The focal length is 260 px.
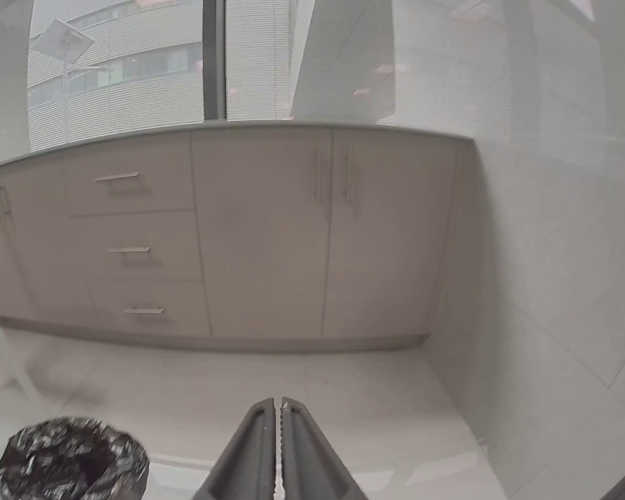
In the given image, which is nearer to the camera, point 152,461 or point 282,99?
point 152,461

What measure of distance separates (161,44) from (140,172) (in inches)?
31.58

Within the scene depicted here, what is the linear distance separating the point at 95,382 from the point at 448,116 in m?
1.488

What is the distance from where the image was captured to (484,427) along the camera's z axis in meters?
0.587

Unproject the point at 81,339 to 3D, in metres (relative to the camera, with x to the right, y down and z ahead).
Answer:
(-0.986, 0.385, 0.832)

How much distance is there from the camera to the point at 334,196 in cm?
71.8

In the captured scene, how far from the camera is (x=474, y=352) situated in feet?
2.257

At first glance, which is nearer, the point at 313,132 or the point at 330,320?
the point at 313,132

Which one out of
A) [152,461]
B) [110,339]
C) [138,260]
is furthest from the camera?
[110,339]

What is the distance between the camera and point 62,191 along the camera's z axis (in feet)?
1.957

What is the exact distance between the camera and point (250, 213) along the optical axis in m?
0.706

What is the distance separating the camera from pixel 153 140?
0.605m

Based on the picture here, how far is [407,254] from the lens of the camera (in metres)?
0.798

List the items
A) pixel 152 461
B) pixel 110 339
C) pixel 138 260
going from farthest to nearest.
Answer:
1. pixel 110 339
2. pixel 138 260
3. pixel 152 461

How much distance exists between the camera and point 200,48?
0.941 metres

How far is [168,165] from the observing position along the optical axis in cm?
63.4

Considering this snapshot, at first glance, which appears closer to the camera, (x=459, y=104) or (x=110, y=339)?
(x=459, y=104)

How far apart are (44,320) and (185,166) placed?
92.7cm

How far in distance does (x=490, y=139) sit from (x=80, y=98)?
66.72 inches

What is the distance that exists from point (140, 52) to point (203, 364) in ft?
4.594

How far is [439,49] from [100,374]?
1649 mm

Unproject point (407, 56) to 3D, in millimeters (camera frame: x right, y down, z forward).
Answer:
(425, -816, 969)

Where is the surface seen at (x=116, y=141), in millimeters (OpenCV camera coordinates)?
(-536, -314, 586)
